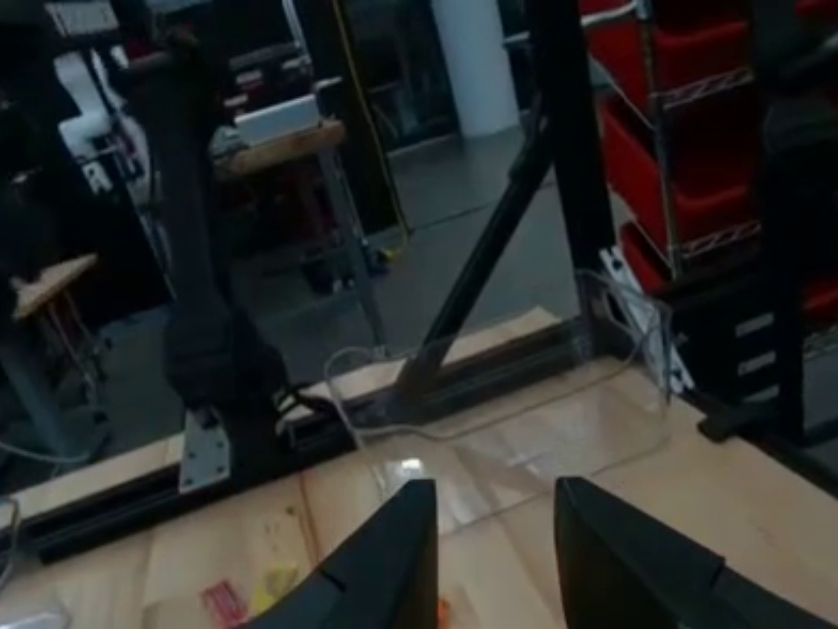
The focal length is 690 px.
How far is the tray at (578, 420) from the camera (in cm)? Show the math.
Physical span: about 28.1 cm
Edge pixels: (364, 451), (663, 356)
Apparent span = sqrt((663 - 364)^2 + (451 - 356)^2) = 314 px
Depth = focal length * physical span / apparent span = 690 * 28.1 / 314 = 61.7 cm
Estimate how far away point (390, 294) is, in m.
3.455
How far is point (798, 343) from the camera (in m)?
0.736
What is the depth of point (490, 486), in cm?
55.3
